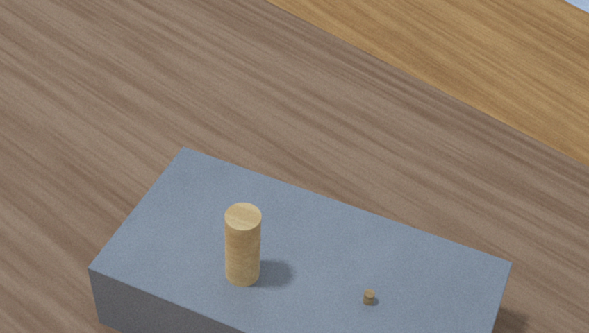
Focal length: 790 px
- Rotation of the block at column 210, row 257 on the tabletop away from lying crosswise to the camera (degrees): 23
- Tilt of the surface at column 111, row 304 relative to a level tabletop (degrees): 90
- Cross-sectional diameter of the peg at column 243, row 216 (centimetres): 1.5
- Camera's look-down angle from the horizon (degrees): 45
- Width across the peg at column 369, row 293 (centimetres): 0.5
